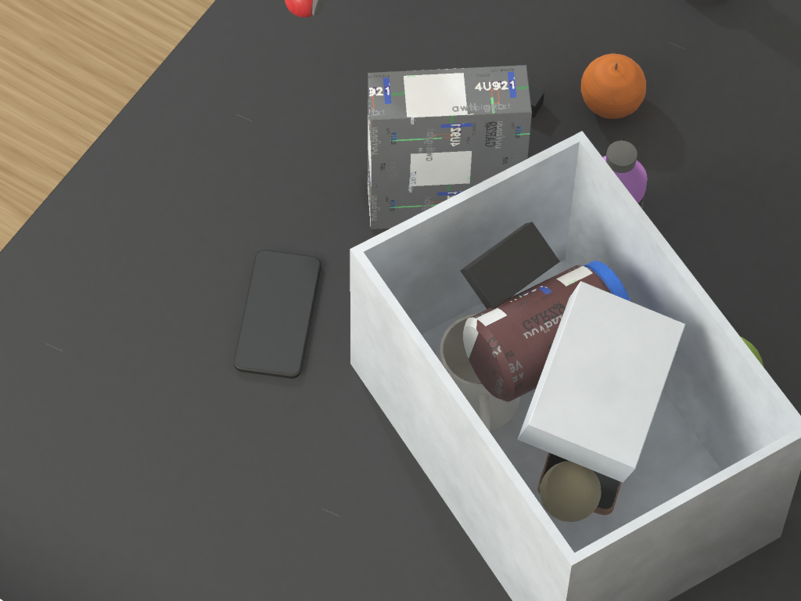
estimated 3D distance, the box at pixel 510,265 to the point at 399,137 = 0.6 feet.
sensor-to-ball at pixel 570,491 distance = 8.4 feet.
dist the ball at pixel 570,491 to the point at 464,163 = 1.3 feet.
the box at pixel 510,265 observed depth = 8.6 feet.
